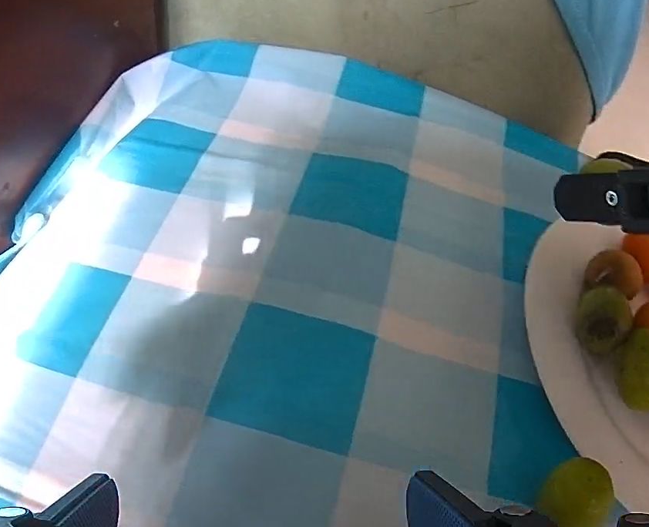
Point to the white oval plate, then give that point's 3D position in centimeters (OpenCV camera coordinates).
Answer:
(559, 344), at (10.5, 3.3, 23.8)

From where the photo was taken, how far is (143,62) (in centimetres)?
33.8

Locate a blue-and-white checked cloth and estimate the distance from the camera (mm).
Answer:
[263,305], 244 mm

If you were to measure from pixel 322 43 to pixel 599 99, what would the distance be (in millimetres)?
191

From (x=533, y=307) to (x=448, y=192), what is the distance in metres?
0.092

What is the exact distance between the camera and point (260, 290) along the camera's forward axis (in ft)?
0.819

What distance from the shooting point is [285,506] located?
0.188 metres

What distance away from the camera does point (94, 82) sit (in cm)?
30.9

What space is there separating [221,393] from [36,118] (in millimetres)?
172

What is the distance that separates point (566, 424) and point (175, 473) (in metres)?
0.153

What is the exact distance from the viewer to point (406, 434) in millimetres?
213

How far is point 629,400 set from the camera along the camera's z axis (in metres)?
0.223

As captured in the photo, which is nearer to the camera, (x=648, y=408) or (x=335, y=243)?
(x=648, y=408)

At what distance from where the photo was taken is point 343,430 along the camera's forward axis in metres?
0.211

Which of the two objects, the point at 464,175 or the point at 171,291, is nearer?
the point at 171,291

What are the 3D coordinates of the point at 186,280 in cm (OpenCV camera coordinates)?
(-6.1, 0.7, 24.9)

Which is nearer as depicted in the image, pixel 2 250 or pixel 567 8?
pixel 2 250

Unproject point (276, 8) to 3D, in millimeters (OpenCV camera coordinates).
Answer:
(-28, -172, 360)

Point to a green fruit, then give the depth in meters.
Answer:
(576, 491), 0.179 meters

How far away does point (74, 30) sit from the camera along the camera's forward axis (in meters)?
0.269
